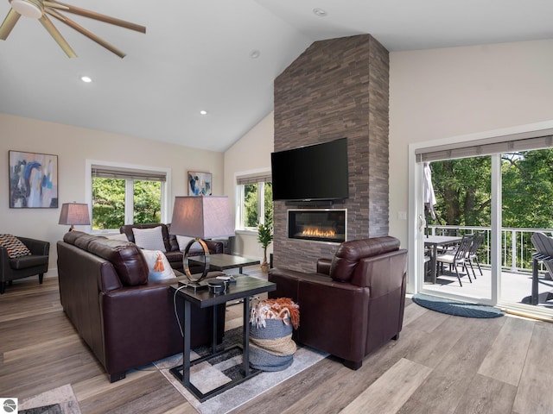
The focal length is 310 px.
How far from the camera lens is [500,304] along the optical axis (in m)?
3.62

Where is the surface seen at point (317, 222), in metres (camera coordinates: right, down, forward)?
(0.64, 0.24, 4.80)

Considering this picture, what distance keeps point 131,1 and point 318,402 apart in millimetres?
4004

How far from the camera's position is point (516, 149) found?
3.37 m

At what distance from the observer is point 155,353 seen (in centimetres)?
217

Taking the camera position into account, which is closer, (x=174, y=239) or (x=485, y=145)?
(x=485, y=145)

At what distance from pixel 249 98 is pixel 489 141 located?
3708mm

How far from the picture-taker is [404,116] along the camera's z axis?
4.27 metres

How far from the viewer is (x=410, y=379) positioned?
208 centimetres

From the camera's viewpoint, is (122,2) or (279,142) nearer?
(122,2)

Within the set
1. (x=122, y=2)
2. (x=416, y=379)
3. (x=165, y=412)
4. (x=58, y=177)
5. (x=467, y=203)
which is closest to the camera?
(x=165, y=412)

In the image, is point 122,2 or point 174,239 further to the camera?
point 174,239

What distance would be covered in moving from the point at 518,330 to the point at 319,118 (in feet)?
11.4

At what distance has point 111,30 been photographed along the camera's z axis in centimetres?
352

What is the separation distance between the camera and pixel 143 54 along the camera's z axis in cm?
393

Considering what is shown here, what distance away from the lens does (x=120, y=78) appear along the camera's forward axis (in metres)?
4.27

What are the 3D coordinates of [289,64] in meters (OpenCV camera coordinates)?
(0.22, -2.34, 5.05)

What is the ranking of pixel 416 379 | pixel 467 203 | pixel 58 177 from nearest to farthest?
1. pixel 416 379
2. pixel 467 203
3. pixel 58 177

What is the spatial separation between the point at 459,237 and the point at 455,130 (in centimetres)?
147

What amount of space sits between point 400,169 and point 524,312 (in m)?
2.16

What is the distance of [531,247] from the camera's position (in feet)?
13.7

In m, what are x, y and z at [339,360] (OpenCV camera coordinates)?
(0.47, 1.16, 2.31)

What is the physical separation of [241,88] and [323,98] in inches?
56.0
